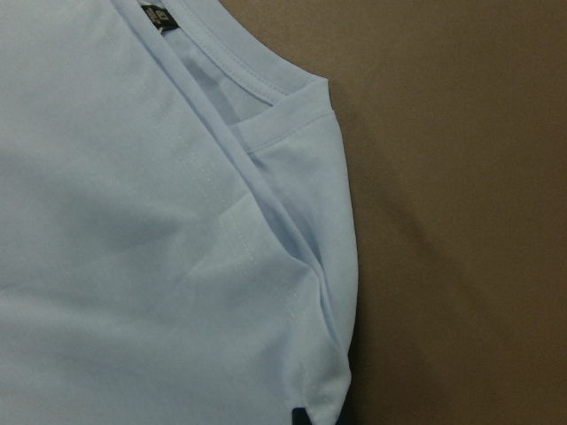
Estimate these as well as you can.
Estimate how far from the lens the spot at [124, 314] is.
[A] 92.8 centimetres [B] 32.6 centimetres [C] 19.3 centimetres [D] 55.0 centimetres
C

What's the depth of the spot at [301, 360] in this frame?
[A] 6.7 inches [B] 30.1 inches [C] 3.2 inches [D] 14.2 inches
A

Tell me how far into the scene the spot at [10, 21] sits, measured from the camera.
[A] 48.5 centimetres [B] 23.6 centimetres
B

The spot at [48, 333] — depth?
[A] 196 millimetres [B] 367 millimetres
A

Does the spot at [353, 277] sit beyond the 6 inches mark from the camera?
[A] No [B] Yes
B

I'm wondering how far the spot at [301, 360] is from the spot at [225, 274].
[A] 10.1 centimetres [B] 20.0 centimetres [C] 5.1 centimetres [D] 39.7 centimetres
C

